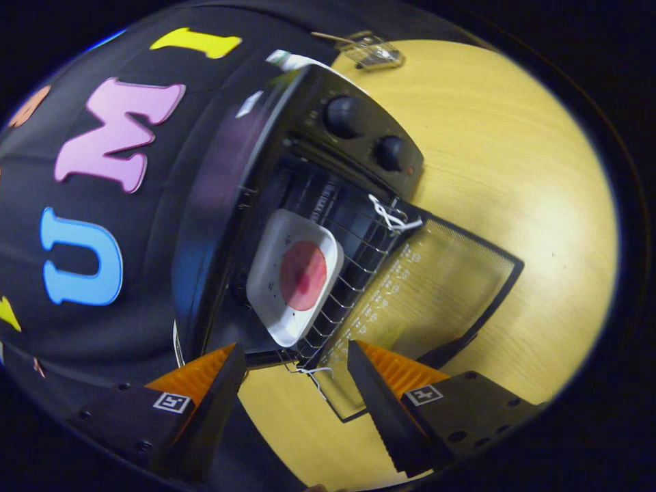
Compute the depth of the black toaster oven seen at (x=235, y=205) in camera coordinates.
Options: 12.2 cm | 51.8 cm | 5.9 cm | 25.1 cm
12.2 cm
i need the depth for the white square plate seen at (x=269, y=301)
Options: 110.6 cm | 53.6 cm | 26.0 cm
26.0 cm
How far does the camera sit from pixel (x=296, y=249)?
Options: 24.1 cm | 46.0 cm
24.1 cm
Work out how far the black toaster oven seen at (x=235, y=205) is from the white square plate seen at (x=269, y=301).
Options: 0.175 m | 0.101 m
0.175 m
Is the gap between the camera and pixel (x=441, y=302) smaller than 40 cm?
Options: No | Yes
Yes
